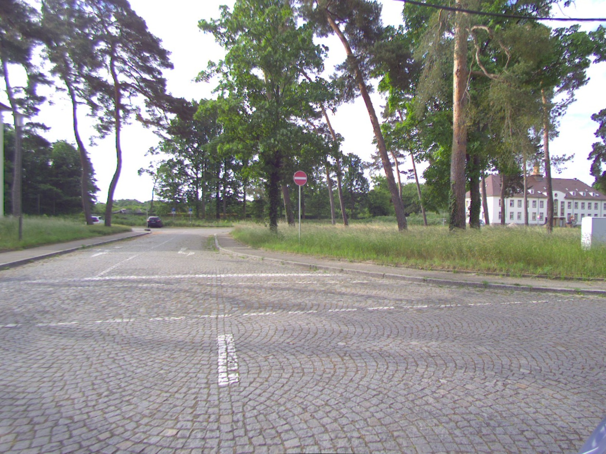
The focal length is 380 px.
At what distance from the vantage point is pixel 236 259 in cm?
1419

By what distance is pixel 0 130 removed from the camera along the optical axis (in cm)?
3998

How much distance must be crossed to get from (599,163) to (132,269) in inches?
2914

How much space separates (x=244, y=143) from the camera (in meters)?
18.1

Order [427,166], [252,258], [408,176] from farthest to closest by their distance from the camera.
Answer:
[408,176]
[427,166]
[252,258]

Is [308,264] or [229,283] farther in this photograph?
[308,264]

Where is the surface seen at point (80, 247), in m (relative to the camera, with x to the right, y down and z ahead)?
(-10.21, 0.90, 17.91)

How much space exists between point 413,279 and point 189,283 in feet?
18.6

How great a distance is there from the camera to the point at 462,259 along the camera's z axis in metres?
11.1

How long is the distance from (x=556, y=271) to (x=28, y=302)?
11865 mm

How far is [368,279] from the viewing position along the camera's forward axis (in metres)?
9.97

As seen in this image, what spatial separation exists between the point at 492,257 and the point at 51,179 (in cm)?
8688

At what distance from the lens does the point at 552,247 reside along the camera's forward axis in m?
10.5

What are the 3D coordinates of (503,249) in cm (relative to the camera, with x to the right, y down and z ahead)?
(584, 62, 1068)

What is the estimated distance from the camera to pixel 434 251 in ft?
38.6

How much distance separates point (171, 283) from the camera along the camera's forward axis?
866 centimetres

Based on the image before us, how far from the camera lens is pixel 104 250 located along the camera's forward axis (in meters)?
16.9

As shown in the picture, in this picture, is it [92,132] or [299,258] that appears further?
[92,132]

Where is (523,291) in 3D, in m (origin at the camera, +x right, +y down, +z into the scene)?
(5.06, 1.43, 8.37)

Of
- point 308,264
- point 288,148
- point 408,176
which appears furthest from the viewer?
point 408,176

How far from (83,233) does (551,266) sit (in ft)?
83.1

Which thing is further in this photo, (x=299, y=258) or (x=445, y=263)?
(x=299, y=258)

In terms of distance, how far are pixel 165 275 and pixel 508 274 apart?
30.3 feet
